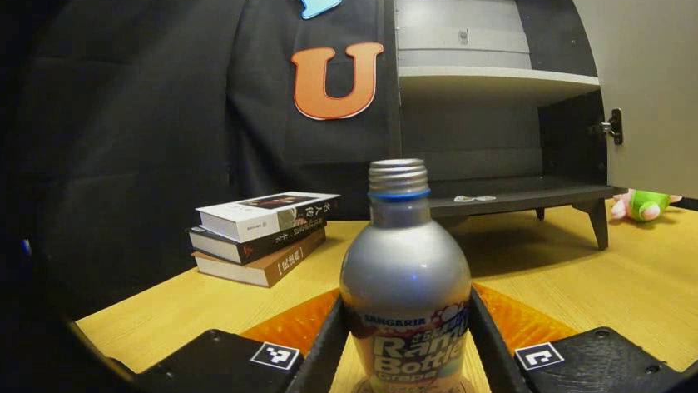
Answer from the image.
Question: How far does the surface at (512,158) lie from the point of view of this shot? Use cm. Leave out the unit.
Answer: 50.8

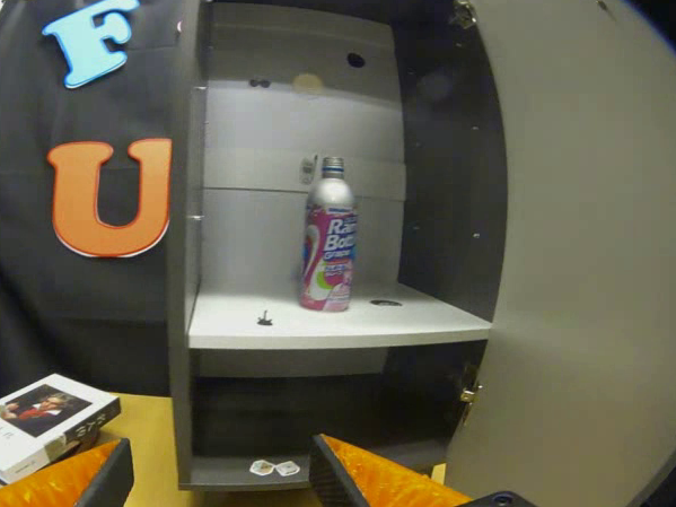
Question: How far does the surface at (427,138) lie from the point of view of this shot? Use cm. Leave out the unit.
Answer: 54.2

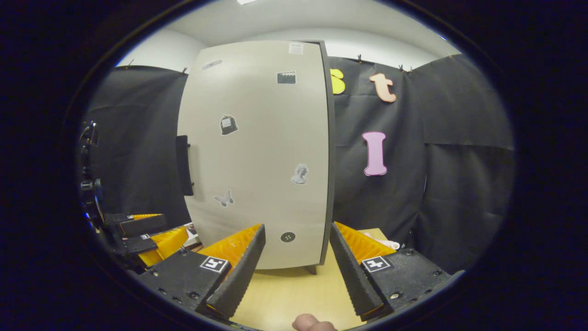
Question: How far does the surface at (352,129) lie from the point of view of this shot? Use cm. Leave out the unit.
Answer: 86.6

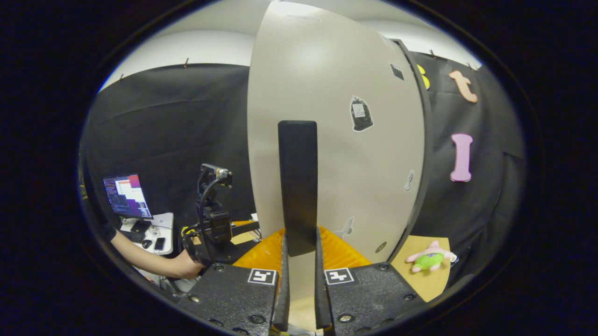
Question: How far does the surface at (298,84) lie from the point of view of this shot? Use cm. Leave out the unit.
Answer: 13.4

